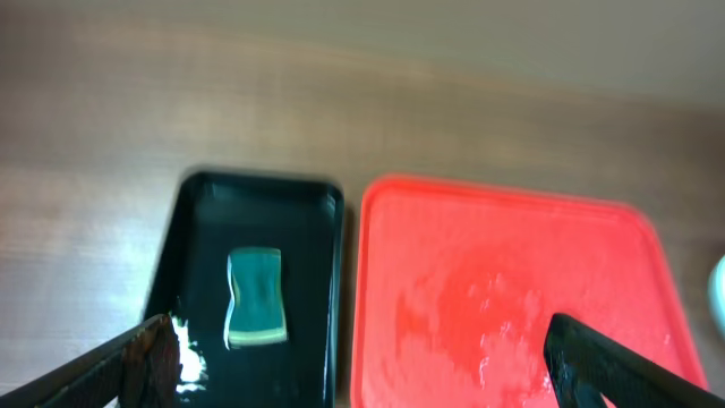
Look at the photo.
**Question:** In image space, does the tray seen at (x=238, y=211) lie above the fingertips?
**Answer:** yes

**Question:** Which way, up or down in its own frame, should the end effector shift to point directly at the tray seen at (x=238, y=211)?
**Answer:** down

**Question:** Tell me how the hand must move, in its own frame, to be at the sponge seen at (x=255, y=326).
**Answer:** left 4.2 inches, down 7.7 inches and forward 8.0 inches

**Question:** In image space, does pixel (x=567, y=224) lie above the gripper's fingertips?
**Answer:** yes

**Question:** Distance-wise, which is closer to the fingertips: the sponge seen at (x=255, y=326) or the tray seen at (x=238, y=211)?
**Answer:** sponge

